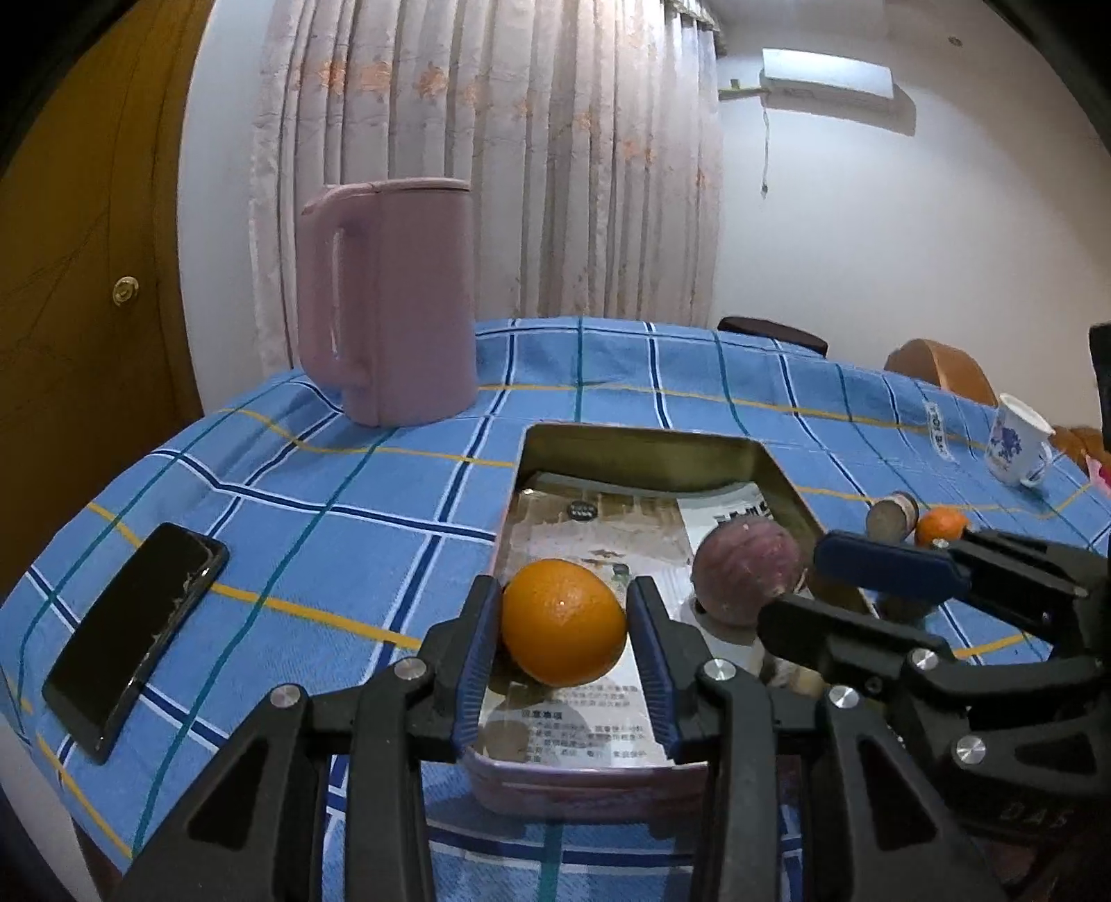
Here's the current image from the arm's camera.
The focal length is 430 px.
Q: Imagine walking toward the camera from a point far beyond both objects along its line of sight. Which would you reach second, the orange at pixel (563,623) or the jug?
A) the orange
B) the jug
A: A
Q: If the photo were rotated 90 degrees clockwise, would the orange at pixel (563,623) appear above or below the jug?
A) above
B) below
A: B
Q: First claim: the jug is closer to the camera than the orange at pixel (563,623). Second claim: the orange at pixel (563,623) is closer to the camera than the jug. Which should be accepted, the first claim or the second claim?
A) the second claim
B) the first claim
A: A
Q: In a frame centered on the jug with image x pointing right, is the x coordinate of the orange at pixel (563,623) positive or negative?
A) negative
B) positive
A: B
